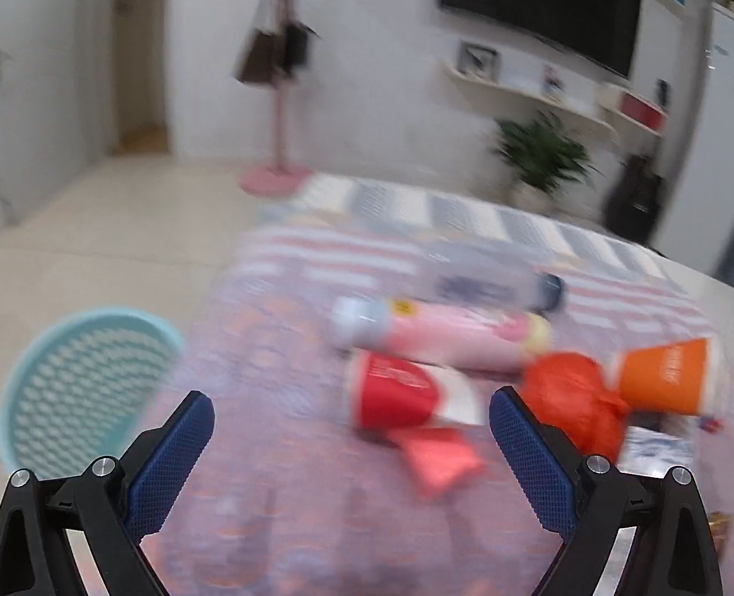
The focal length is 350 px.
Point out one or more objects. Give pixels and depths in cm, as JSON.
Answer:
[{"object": "light blue basket", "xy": [78, 386], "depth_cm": 34.5}, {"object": "red wrapper", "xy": [437, 459], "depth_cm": 18.4}, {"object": "pink tube can", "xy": [437, 330], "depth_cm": 24.6}]

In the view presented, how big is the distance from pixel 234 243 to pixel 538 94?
5.101 feet

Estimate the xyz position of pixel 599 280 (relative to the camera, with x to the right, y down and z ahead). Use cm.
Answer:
(33.9, -2.5, 42.1)

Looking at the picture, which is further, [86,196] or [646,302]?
[86,196]

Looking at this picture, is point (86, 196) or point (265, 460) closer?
point (265, 460)

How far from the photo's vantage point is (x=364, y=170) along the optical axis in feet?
5.540

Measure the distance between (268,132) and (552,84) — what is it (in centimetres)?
147.4

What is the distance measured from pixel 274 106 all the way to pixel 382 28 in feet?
2.056

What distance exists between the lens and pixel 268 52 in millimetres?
1061

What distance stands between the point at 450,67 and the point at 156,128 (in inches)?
103.96

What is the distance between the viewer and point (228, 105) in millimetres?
1472

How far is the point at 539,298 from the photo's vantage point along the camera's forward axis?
12.70 inches

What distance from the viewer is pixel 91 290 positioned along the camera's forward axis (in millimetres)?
823

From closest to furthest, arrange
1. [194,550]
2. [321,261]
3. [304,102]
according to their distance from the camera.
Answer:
[194,550]
[321,261]
[304,102]

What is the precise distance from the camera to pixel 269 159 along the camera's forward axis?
5.465 feet

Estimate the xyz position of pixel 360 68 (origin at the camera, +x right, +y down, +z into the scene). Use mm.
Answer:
(-19, -1068, 1357)

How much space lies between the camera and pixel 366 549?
0.159m

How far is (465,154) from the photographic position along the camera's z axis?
5.246ft
